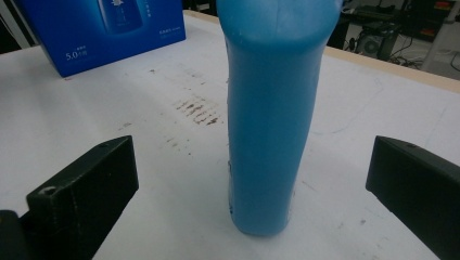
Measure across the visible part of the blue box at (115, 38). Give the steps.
True size ≈ 25.0 cm
Opposite edges: (38, 38), (184, 38)
Apparent size = 184 - 38 = 146 px
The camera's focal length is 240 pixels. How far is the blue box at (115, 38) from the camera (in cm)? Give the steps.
Depth = focal length * true size / apparent size = 240 * 25.0 / 146 = 41.1 cm
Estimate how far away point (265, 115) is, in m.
0.106
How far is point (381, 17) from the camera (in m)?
1.447
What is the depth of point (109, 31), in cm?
40.1
